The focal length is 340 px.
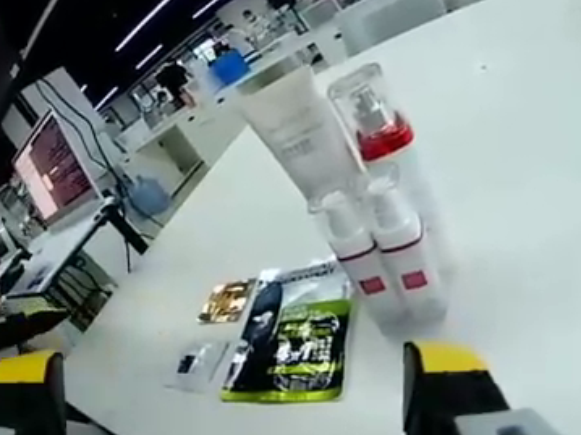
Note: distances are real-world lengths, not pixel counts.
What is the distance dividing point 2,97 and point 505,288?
2.447 feet

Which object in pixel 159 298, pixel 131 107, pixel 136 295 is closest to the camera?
pixel 159 298

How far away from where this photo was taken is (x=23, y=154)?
2.166 feet

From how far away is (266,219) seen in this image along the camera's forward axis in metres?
0.497

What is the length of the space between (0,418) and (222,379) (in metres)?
0.260

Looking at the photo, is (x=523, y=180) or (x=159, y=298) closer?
(x=523, y=180)

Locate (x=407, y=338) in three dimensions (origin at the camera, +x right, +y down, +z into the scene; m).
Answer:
(0.087, 0.088, 0.228)

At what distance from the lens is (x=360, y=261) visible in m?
0.207

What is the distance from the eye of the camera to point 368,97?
0.196 m

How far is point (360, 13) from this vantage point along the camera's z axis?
1.092 m

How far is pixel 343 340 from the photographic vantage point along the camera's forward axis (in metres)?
0.256

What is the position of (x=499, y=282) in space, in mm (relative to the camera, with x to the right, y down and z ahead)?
(156, 48, 215)

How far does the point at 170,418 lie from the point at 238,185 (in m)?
0.484

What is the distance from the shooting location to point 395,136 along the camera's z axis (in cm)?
19.8

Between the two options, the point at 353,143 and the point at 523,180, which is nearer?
the point at 353,143

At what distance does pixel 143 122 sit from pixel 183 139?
52.9 cm

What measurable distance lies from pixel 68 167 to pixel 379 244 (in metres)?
0.672

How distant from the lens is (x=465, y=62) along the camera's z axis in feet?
1.712

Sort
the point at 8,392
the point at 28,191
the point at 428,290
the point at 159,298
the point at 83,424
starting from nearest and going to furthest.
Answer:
the point at 8,392 → the point at 428,290 → the point at 83,424 → the point at 159,298 → the point at 28,191

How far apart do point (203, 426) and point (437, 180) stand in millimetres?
332

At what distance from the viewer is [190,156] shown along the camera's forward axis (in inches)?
144.94

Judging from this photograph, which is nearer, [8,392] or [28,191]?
[8,392]

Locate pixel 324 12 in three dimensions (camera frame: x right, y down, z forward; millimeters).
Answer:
(402, -1955, 2850)
